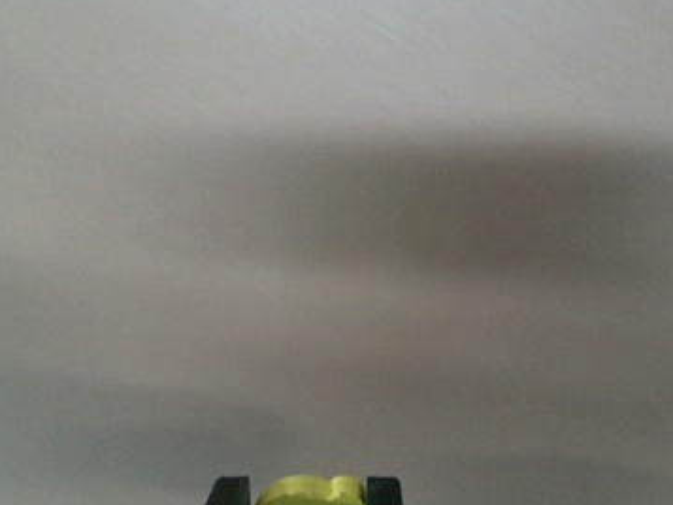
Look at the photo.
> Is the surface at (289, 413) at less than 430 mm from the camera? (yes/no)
yes
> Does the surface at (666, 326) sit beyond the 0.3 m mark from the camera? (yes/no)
no
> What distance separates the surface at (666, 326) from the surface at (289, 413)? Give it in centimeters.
9.5 cm
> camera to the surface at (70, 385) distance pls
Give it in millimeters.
197 mm
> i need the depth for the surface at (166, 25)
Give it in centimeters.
16.6 cm
